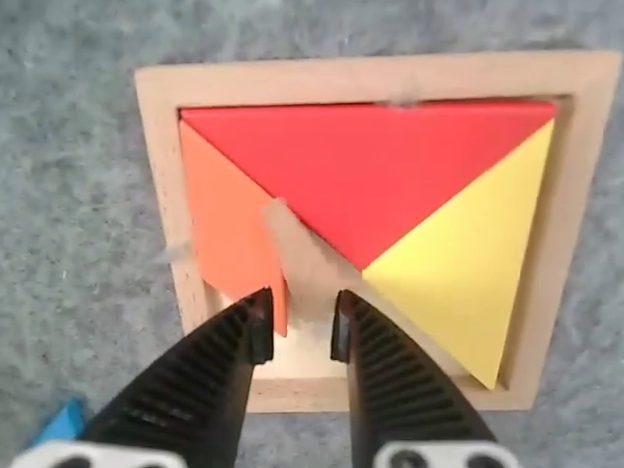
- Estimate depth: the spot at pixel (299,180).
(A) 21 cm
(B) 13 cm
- B
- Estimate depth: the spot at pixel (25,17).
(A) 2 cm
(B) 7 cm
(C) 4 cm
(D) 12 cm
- D
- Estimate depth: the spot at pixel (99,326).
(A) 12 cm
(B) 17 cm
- B
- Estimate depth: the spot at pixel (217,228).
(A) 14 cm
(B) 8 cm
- A
